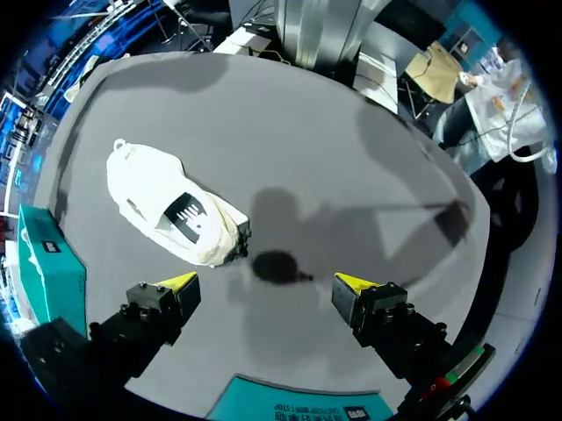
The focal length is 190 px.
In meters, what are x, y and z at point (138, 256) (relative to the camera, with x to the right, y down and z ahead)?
(-0.244, 0.083, 0.257)

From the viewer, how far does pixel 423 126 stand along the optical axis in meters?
1.096

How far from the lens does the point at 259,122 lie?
11.45 inches

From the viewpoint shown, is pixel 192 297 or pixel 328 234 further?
pixel 328 234

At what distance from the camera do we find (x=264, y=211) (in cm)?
27.5

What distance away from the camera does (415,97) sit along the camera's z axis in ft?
3.438

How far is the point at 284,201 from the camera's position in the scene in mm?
278

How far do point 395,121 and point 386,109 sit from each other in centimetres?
3.3

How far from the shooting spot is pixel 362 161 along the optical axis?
0.950ft

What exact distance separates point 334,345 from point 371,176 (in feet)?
0.996

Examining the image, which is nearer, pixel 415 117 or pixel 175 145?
pixel 175 145

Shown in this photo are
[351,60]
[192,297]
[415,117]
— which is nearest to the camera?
[192,297]

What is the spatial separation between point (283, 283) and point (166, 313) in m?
0.219

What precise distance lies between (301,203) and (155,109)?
357 millimetres

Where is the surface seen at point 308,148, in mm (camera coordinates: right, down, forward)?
(54, -100, 288)

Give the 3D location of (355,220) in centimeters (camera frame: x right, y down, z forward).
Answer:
(12.7, 1.7, 27.8)

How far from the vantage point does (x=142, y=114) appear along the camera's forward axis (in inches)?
11.38

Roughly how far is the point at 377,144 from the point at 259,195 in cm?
23.7

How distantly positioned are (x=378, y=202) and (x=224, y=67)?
0.413m

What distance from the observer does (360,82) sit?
561 mm

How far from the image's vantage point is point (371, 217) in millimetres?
280

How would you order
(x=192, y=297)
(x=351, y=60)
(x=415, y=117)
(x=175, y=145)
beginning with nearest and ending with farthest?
(x=192, y=297) → (x=175, y=145) → (x=351, y=60) → (x=415, y=117)
